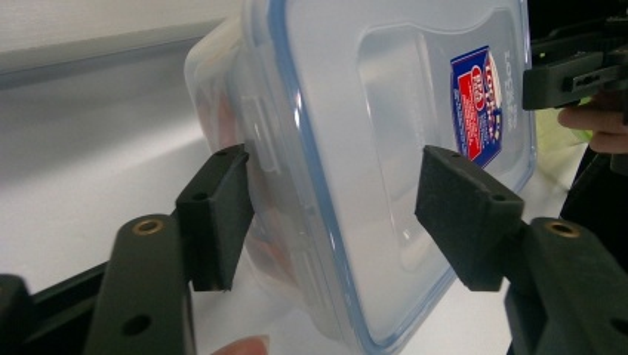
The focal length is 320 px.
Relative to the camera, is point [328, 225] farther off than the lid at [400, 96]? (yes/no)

no

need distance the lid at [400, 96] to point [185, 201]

93 mm

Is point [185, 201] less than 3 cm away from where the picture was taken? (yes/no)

no

